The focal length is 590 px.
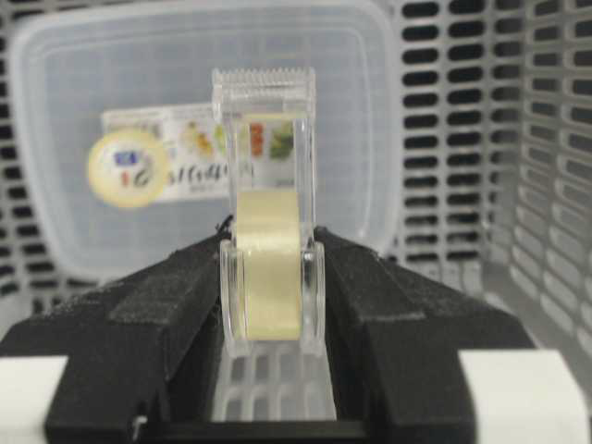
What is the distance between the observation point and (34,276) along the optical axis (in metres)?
0.414

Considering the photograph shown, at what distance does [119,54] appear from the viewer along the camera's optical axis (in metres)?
0.315

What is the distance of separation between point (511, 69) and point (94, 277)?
0.289m

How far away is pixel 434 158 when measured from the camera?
39.7 centimetres

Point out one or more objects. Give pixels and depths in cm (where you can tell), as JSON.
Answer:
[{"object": "tape dispenser", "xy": [269, 251]}, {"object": "translucent lidded container", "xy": [186, 83], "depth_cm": 32.0}, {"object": "round yellow sticker", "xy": [130, 166], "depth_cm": 32.4}]

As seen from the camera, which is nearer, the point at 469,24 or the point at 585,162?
the point at 585,162

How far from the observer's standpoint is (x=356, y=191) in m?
0.342

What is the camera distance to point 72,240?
347 mm

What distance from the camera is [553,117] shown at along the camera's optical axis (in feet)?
1.107

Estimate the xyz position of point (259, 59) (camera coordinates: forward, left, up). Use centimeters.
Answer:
(31.8, 1.4, 8.6)

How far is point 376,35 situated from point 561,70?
107 mm

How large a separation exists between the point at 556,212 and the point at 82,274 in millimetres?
283

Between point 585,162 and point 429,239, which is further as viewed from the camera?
point 429,239

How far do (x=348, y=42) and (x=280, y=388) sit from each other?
201 mm

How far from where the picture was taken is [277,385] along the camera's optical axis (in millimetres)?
349

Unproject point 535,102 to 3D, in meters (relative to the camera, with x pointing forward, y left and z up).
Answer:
(0.355, -0.151, 0.070)

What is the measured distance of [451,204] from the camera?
1.330ft
